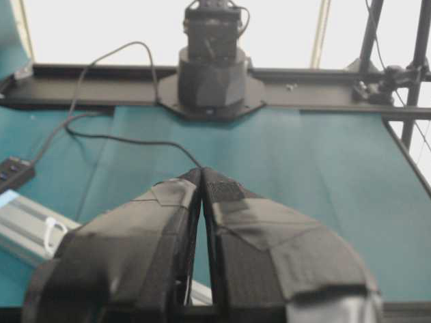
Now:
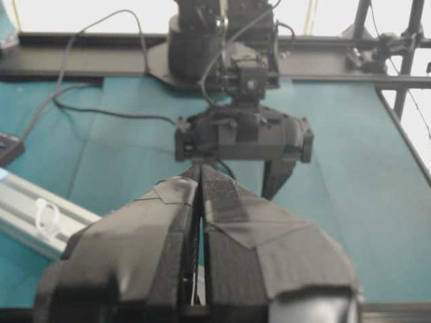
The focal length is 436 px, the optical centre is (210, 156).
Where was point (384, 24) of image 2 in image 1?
[389, 57]
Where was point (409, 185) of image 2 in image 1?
[419, 211]
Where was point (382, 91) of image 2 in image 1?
[390, 122]
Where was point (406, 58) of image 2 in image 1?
[412, 90]
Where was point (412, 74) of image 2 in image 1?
[418, 106]
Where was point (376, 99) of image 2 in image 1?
[383, 129]
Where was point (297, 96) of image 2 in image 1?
[305, 125]
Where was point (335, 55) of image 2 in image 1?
[342, 88]
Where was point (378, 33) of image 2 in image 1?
[383, 66]
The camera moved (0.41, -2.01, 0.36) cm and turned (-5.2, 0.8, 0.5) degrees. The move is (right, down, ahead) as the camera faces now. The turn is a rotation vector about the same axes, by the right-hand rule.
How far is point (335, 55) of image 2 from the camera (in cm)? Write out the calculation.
In image 1: (342, 88)
Lens distortion: small
Corrected for the turn = (342, 88) rotated by (5.2, -0.8, -0.5) degrees = (337, 46)
Shift in y = 46 - 55 = -9 px, too small to triangulate
Depth by eye ≈ 85.9 cm
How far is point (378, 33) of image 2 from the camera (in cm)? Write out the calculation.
In image 1: (383, 66)
Lens distortion: small
Corrected for the turn = (383, 66) rotated by (5.2, -0.8, -0.5) degrees = (379, 23)
Shift in y = 23 - 33 = -10 px
Pixels from centre = 23 - 156 = -133 px
Depth = (focal length · move down - pixels from centre · move ahead) / shift = (436 · (-2.01) - (-133) · 0.36) / (-10) = (-876.36 - (-47.88)) / (-10) = -828.48 / (-10) = 82.8 cm
